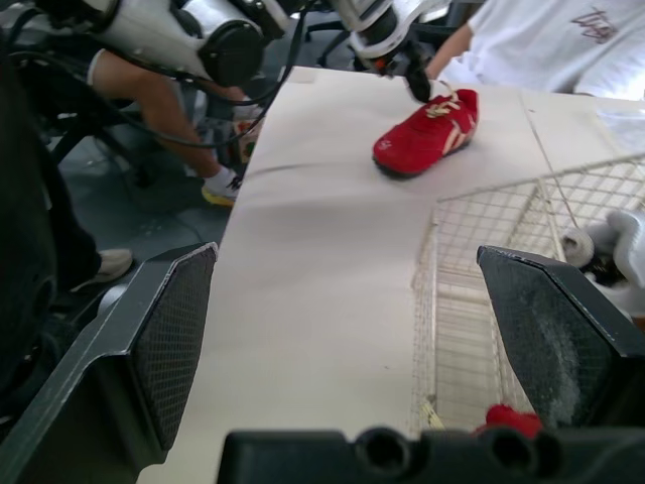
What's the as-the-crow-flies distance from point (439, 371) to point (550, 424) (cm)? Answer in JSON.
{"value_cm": 24.9}
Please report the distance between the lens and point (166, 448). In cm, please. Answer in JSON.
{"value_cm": 6.9}
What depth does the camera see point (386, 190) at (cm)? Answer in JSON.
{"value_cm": 44.8}
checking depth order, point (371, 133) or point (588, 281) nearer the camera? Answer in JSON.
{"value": "point (588, 281)"}
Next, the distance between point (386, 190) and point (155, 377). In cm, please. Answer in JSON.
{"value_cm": 40.4}
